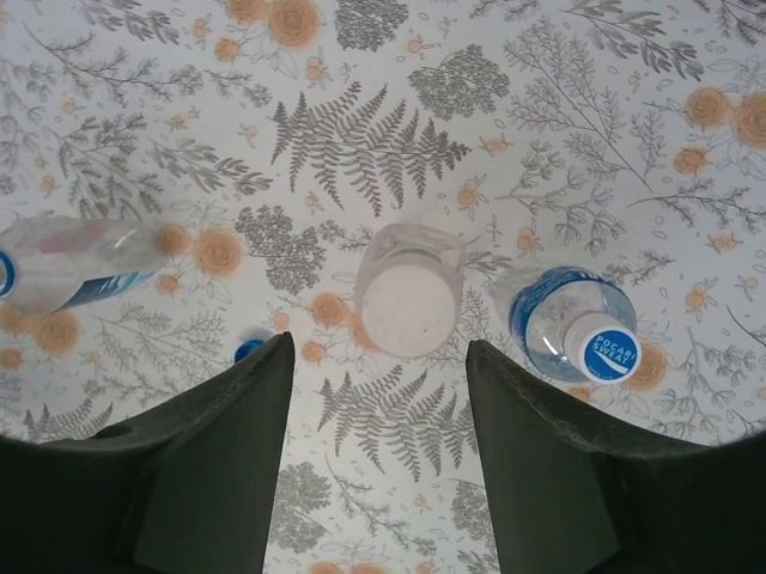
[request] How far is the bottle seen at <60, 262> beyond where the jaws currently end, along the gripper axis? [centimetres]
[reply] 11.2 cm.
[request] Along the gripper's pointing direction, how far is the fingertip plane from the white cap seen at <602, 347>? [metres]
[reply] Approx. 0.039 m.
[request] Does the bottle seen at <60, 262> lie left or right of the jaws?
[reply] Left, as far as I can tell.
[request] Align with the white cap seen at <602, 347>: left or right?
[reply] Right, I think.
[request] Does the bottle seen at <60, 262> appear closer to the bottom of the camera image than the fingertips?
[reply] No.
